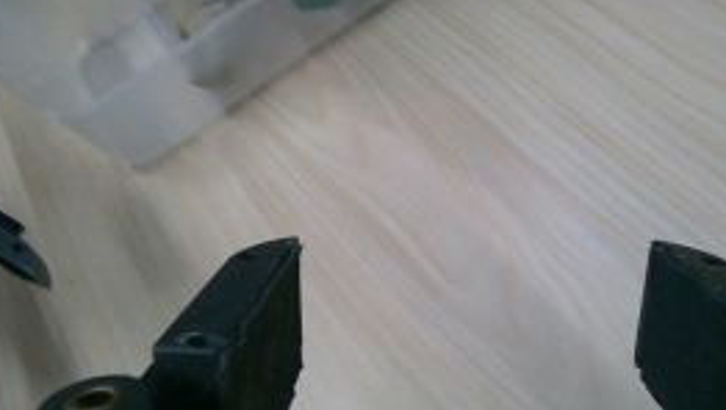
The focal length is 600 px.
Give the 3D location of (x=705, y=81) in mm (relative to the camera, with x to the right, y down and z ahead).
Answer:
(141, -51, 240)

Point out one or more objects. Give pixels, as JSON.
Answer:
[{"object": "bin", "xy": [170, 29]}]

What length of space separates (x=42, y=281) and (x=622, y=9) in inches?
10.45

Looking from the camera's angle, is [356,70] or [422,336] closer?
[422,336]

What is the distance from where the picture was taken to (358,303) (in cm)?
23.5

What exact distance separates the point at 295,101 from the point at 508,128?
0.111m

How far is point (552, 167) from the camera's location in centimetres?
24.1

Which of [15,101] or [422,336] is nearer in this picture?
[422,336]

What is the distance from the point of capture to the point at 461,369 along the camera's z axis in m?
0.208

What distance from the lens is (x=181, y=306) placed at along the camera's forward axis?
10.32 inches

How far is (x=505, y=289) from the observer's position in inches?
8.61

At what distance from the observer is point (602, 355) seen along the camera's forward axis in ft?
0.637

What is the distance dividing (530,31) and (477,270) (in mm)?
128

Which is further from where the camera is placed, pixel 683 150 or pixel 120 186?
pixel 120 186

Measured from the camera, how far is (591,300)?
20.6cm

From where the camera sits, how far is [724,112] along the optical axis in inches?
9.03

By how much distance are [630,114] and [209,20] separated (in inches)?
7.46

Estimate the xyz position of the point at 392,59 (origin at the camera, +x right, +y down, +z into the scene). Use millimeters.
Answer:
(15, -72, 304)
